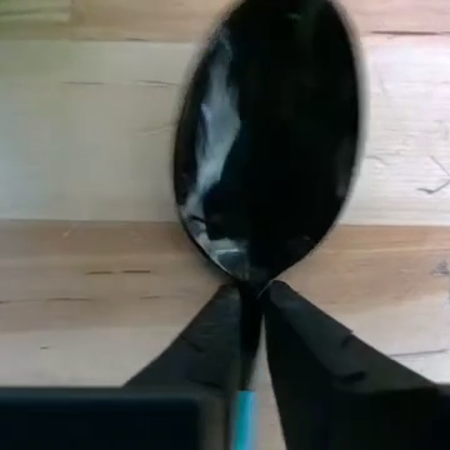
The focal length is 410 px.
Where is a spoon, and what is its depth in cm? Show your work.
Pixel: (266, 143)
Endpoints: (174, 172), (342, 206)
Size in the image = sqrt((342 - 174)**2 + (206 - 172)**2) = 171 px
Actual size ~ 3.8 cm
Distance from the camera = focal length * actual size / size in the image = 410 * 3.8 / 171 = 9.1 cm
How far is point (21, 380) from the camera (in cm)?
11.1
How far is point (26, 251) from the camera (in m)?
0.102
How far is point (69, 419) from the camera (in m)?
0.036
